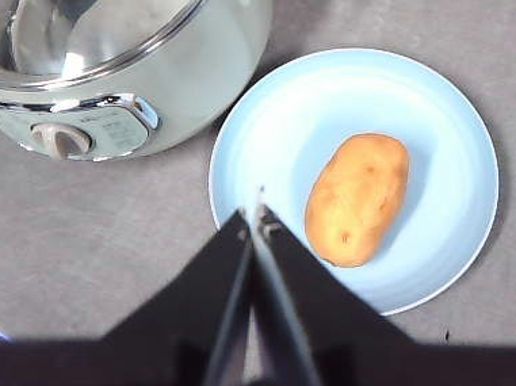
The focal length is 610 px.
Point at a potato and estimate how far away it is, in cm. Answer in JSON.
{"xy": [356, 198], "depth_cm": 38.9}
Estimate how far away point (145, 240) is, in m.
0.464
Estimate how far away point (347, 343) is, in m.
0.078
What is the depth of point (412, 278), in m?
0.408
